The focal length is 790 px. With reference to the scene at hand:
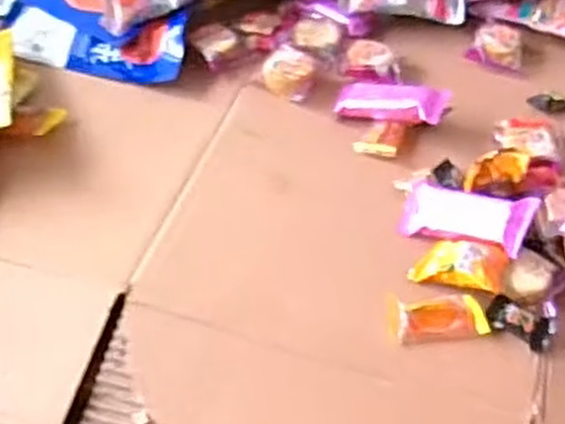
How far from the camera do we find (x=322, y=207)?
59.7cm

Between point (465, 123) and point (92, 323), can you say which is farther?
point (465, 123)

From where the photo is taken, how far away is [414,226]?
58.4cm

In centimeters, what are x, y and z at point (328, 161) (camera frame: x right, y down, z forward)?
(3.7, -4.0, 62.8)

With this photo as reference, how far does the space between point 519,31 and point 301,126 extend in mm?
247

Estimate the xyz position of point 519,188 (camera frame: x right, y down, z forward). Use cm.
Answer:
(18.2, -1.8, 59.8)

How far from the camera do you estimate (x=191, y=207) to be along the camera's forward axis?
1.935 feet

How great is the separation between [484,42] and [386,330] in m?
0.327

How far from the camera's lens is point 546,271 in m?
0.545

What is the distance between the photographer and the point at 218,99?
0.679 meters

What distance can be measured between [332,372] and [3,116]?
0.307 metres

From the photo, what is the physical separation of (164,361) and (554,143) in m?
0.355

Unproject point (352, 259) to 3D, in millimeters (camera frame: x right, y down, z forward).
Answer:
(51, 34, 570)

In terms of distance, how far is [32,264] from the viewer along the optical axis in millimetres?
561

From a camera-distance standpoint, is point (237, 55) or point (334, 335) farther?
point (237, 55)

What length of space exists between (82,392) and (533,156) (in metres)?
0.380

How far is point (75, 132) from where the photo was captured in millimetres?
644

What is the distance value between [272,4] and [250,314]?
348 mm

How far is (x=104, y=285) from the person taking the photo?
55.1 centimetres

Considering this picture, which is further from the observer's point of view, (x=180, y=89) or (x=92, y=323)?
(x=180, y=89)

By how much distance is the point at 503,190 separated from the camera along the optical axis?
60.8 centimetres
